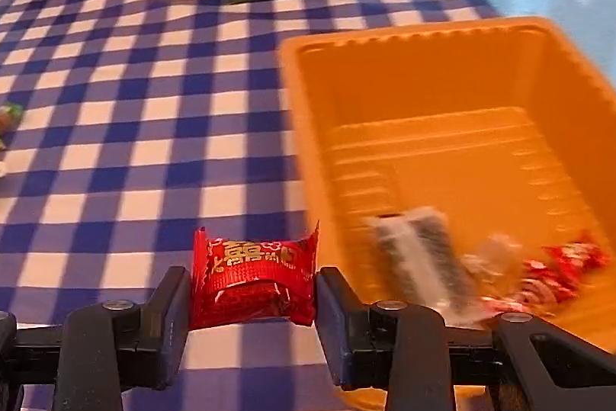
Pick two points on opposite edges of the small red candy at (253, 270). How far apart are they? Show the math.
Physical size ~ 2.1 cm
Opposite edges: (253, 321), (254, 241)
Size in pixels = sqrt((254 - 253)**2 + (321 - 241)**2) = 80 px
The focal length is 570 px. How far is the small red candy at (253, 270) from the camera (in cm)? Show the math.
Depth = focal length * physical size / size in pixels = 570 * 2.1 / 80 = 15.0 cm
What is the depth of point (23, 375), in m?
0.083
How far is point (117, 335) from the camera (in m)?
0.091
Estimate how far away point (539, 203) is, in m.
0.338
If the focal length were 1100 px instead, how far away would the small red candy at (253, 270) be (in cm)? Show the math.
Depth = focal length * physical size / size in pixels = 1100 * 2.1 / 80 = 28.9 cm
